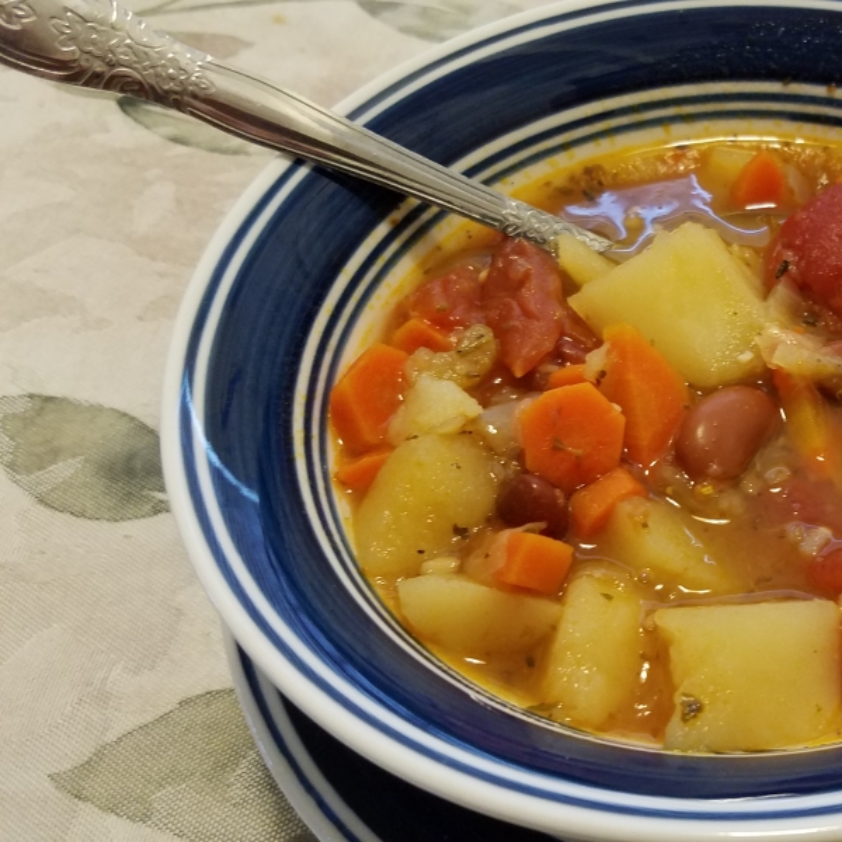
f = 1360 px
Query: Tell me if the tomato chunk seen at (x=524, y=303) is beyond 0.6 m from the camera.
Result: No.
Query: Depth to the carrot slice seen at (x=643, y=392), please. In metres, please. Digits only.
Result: 0.212
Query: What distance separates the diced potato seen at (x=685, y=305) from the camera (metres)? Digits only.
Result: 0.219
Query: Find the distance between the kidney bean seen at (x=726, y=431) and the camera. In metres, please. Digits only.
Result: 0.207
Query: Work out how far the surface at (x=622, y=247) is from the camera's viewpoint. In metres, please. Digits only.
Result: 0.244
